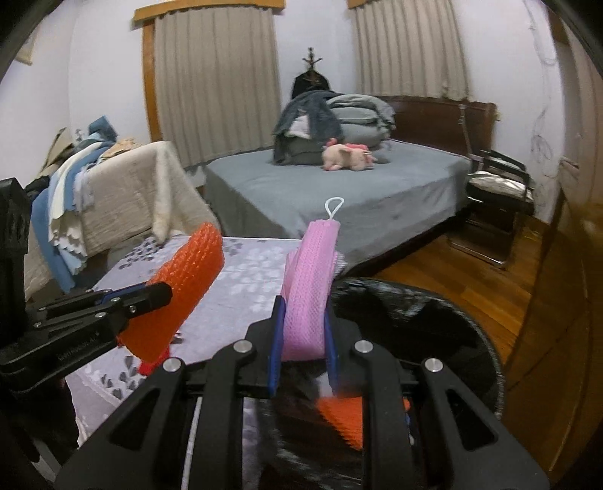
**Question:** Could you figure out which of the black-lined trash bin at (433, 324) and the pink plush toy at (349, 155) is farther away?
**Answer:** the pink plush toy

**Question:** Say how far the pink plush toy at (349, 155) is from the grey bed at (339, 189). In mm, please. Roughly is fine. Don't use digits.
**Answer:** three hundred ninety-one millimetres

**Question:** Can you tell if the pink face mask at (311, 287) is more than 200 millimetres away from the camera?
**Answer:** no

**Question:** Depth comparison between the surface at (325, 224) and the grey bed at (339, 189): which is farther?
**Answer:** the grey bed at (339, 189)

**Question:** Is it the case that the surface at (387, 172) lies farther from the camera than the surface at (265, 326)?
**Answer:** yes

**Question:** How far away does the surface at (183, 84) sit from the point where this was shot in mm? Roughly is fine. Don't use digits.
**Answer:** one thousand seven hundred eighty-two millimetres

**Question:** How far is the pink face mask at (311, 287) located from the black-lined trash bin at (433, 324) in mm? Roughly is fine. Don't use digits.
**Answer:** three hundred five millimetres

